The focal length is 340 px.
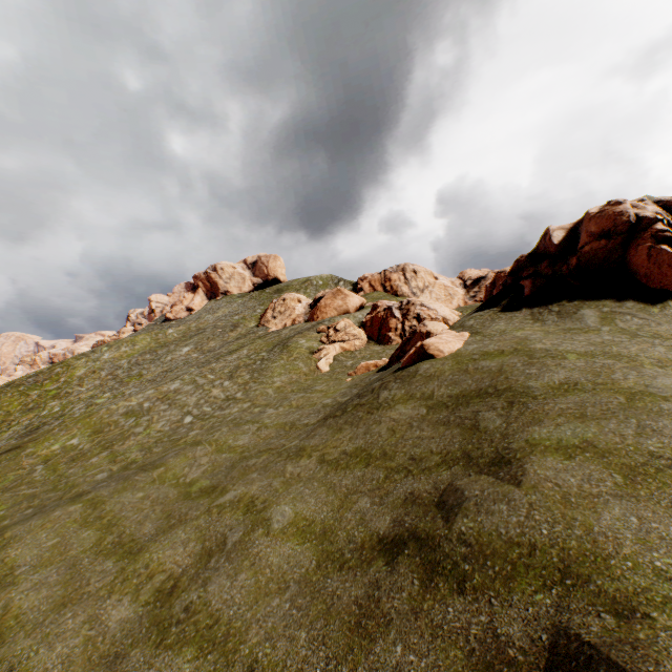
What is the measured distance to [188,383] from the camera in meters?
36.6

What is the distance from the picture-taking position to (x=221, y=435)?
21531 mm

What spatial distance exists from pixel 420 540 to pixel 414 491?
2089mm

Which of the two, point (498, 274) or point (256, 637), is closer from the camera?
point (256, 637)

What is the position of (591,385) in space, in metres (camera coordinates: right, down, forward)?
(7.82, 1.53, 10.28)

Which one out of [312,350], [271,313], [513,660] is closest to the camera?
[513,660]

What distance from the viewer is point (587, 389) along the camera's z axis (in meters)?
10.2

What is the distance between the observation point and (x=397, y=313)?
41625 mm

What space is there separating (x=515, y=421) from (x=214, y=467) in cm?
1373

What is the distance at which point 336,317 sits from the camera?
163 ft

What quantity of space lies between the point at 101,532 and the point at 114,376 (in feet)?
158

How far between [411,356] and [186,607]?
13.7 metres

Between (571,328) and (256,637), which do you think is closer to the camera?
(256,637)

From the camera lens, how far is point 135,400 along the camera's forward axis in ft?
111

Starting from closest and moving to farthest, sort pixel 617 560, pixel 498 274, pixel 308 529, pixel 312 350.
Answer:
pixel 617 560 < pixel 308 529 < pixel 498 274 < pixel 312 350

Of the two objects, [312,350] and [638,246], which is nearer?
[638,246]

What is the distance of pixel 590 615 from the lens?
4703mm

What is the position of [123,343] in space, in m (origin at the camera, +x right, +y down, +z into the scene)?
(-40.50, 1.50, 64.00)

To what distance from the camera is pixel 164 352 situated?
5981 centimetres

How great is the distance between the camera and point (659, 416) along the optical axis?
8078 mm

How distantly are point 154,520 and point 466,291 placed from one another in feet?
227

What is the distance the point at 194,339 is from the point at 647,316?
62300 mm

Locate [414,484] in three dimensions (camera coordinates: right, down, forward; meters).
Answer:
(2.27, 4.32, 9.77)
